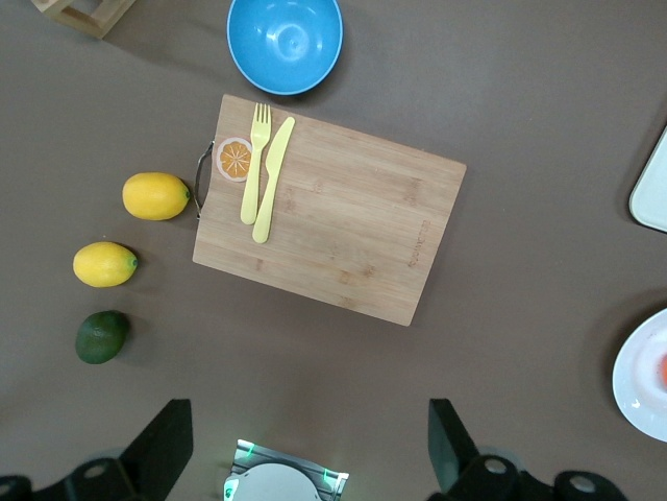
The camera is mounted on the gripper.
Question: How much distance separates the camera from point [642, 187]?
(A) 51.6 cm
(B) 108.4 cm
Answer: A

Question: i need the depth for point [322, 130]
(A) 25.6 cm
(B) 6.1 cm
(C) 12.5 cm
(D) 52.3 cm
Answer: D

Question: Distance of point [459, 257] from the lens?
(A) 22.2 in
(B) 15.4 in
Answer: A

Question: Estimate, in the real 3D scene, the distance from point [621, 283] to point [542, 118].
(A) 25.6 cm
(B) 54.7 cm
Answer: A

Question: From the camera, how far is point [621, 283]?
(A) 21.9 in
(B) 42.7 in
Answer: A

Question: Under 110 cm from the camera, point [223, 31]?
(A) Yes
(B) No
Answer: A

